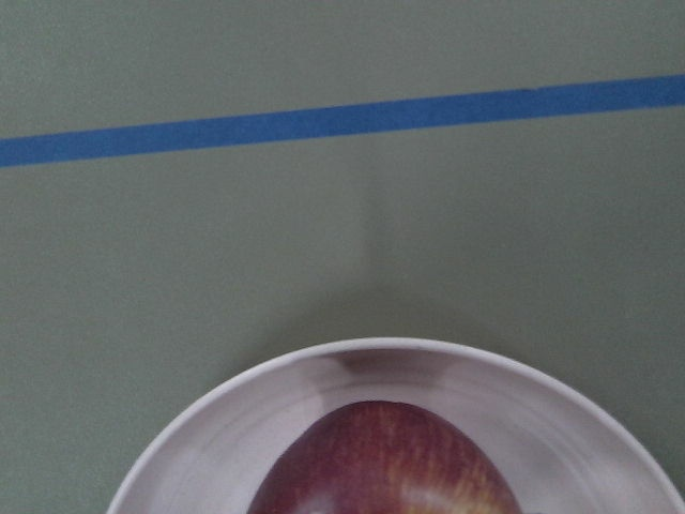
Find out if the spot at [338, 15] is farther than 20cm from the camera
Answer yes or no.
no

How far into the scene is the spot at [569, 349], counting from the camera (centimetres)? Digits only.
17.1

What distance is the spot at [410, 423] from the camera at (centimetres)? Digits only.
13.1

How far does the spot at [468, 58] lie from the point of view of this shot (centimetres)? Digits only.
16.8

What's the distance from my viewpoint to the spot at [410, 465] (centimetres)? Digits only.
11.9

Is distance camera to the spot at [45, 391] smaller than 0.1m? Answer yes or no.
no

